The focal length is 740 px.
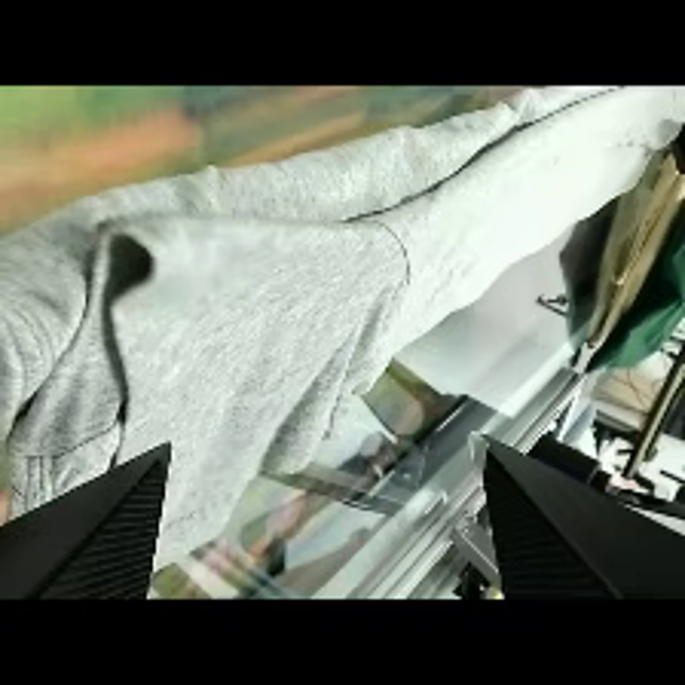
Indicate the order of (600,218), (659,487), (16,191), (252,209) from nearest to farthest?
(16,191)
(252,209)
(600,218)
(659,487)

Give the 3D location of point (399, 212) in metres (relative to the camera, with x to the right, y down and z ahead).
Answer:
(0.036, -0.064, 0.330)

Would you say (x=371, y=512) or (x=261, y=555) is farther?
(x=371, y=512)

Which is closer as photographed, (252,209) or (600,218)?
(252,209)

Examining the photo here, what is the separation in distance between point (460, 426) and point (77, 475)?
46.4cm

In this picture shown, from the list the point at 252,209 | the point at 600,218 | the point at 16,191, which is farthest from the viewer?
the point at 600,218

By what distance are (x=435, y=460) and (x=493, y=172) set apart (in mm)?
287

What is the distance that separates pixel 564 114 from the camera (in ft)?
1.50

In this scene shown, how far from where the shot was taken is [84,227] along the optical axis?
0.681ft

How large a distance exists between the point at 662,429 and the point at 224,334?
9.934ft

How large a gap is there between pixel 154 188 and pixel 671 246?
31.00 inches

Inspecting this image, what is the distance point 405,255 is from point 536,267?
0.33m

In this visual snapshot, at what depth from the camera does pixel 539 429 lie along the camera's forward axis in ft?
2.76

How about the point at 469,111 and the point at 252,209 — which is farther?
the point at 469,111

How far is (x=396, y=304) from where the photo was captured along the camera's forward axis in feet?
1.15

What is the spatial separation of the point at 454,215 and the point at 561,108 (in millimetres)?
146

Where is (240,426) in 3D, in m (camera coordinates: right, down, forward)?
(-0.033, 0.030, 0.306)

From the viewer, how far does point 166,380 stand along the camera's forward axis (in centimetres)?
25.0

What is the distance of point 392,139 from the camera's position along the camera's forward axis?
312mm

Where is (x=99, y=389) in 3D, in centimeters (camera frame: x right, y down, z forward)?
(-6.9, 1.1, 23.0)

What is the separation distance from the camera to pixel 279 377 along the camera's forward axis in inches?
12.19

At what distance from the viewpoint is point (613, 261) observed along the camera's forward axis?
885 millimetres

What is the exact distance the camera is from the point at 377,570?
0.62 m
